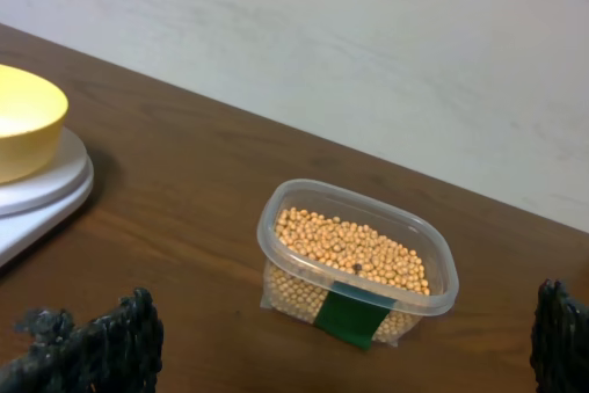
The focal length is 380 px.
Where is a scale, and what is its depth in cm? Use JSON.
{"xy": [20, 208], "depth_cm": 25.8}
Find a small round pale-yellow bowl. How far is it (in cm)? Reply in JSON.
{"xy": [20, 103], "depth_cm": 29.8}
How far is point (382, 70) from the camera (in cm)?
56.9
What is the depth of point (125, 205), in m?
0.340
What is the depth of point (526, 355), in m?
0.343
